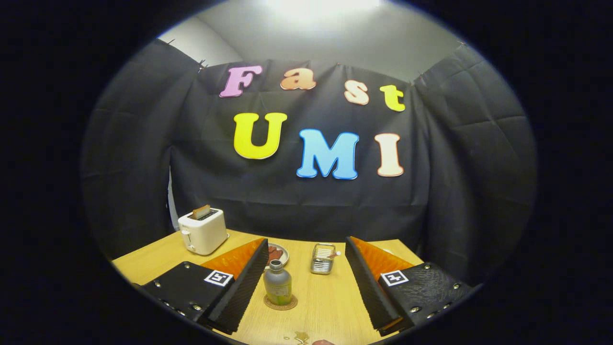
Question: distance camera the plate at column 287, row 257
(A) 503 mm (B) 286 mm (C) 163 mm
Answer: (A) 503 mm

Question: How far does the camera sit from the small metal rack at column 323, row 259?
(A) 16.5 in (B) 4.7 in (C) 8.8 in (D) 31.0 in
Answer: (A) 16.5 in

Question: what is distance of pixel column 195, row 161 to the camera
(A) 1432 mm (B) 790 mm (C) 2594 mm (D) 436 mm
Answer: (B) 790 mm

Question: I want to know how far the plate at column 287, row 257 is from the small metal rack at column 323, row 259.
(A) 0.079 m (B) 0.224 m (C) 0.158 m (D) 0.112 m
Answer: (C) 0.158 m

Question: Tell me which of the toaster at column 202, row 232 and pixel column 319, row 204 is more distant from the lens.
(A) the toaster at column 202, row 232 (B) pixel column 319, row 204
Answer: (B) pixel column 319, row 204

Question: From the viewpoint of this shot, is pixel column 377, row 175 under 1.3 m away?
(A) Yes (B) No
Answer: (A) Yes

